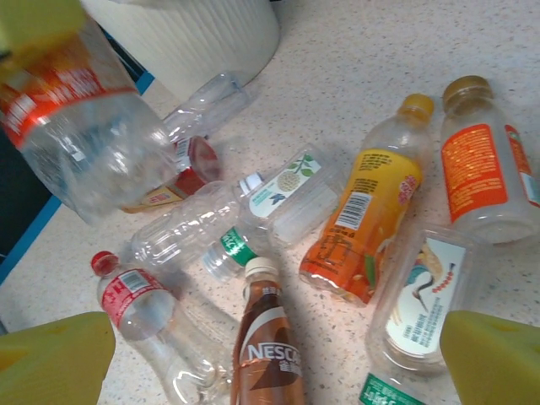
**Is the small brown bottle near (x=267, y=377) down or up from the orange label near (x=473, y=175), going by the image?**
Down

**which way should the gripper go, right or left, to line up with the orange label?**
Right

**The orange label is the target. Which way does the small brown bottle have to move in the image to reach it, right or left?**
Right

